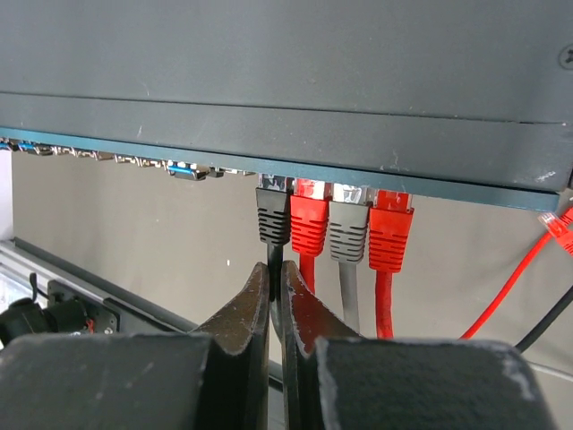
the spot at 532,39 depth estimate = 3.2 inches
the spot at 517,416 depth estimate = 1.2 inches
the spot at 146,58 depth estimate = 5.0 inches
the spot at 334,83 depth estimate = 4.0 inches
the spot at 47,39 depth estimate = 5.7 inches
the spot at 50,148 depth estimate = 6.7 inches
